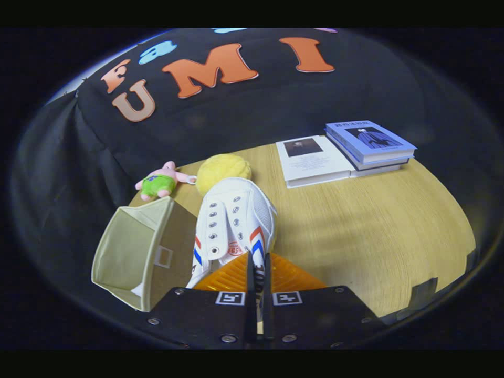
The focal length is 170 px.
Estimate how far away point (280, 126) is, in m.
0.677
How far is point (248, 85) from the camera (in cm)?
53.6
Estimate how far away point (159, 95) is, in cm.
52.2
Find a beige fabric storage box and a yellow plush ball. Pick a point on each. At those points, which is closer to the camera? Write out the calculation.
Beige fabric storage box: pixel (140, 252), depth: about 29.7 cm
Yellow plush ball: pixel (224, 170), depth: about 39.9 cm
Depths: 29.7 < 39.9
Closer to the camera: beige fabric storage box
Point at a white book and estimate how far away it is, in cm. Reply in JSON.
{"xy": [313, 160], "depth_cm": 46.2}
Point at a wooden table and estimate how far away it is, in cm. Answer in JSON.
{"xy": [366, 231], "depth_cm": 27.8}
